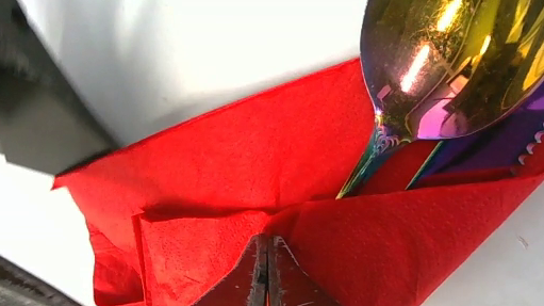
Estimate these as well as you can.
<question>To set a sponge in the opposite half of the image from the spoon at (475, 28), should the robot put it in the left or right half?</question>
<answer>Left</answer>
<question>If the spoon at (475, 28) were knocked straight sideways toward the farther of the photo's left and right edges, which edge would it head for, left or right?</question>
<answer>Left</answer>
